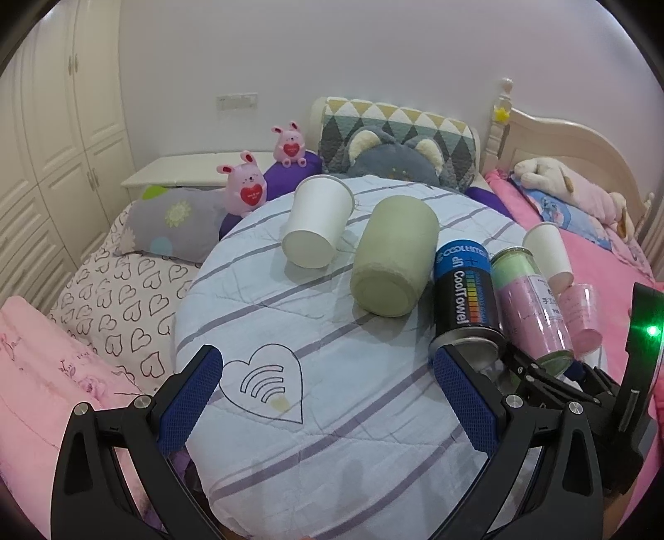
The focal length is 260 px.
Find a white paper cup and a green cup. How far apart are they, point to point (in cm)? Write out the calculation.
White paper cup: at (316, 228), depth ≈ 23.0 cm
Green cup: at (394, 262), depth ≈ 18.9 cm
Gap across the image ≈ 6.9 cm
Depth gap = 23.0 - 18.9 = 4.1 cm
Total distance = √(gap across the image² + depth gap²) = √(6.9² + 4.1²) = 8.0 cm
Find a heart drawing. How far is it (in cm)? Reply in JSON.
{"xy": [265, 383], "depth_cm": 16.9}
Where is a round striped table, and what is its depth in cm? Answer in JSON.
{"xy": [333, 414], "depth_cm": 15.6}
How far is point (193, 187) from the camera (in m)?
0.997
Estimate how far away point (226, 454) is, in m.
0.129
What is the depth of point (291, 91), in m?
0.970
